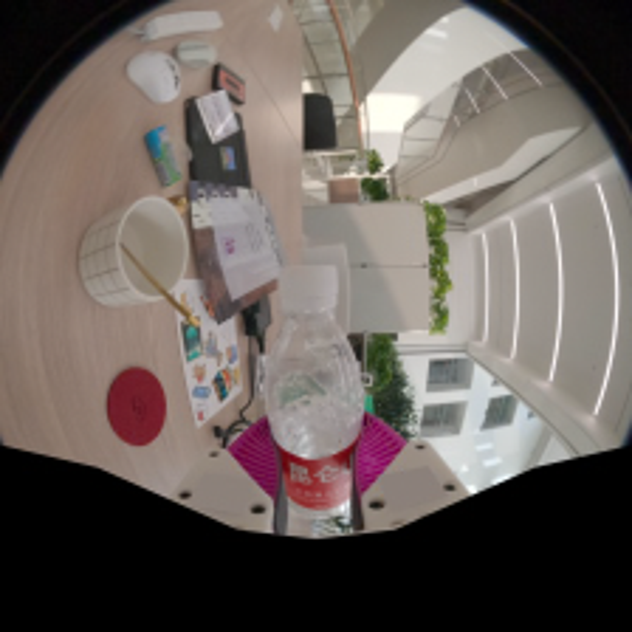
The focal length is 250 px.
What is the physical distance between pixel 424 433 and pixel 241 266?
20.441ft

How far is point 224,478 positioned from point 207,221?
1.078ft

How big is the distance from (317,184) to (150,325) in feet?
11.68

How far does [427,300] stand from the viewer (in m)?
2.61

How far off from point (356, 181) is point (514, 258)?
11.967 ft

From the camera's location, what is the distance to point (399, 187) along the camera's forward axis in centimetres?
573.4

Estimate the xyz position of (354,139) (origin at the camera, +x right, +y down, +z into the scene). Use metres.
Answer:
(0.719, -3.446, 3.912)

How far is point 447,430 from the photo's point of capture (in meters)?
4.95

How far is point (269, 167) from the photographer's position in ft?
1.79

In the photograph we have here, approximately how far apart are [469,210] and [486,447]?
5.89 metres

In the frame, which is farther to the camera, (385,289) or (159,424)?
(385,289)

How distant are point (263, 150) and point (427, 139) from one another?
5184 mm

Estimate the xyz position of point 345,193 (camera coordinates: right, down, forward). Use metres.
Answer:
(0.347, -1.501, 2.780)

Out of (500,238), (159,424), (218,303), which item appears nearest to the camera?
(159,424)

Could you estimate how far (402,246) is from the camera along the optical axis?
8.495 feet

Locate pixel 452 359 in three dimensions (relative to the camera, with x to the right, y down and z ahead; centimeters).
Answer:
(338.1, 112.7, 543.4)

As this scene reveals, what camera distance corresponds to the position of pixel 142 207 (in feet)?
0.48

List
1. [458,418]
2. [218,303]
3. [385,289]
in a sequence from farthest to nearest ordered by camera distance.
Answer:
[458,418] > [385,289] > [218,303]

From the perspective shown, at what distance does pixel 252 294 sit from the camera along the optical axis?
1.321 feet

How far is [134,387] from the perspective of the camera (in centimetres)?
19.1

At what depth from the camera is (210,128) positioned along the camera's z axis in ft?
0.86

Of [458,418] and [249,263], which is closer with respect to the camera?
[249,263]

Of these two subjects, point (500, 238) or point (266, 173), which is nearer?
point (266, 173)
